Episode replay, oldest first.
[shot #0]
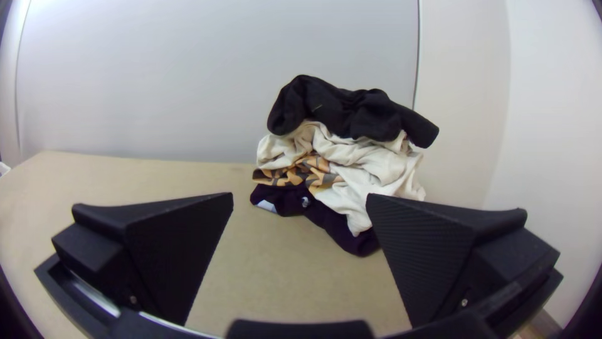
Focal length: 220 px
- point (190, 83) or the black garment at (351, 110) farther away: point (190, 83)
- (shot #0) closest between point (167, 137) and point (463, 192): point (167, 137)
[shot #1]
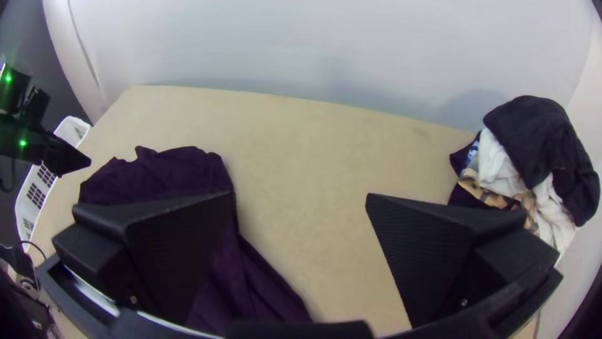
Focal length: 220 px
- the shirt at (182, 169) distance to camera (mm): 325
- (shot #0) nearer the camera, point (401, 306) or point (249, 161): point (401, 306)
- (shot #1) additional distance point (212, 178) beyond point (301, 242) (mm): 51
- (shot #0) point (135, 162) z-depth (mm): 466
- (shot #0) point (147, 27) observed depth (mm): 438
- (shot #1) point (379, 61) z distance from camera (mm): 405
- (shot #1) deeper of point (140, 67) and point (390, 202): point (140, 67)
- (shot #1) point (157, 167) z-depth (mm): 321
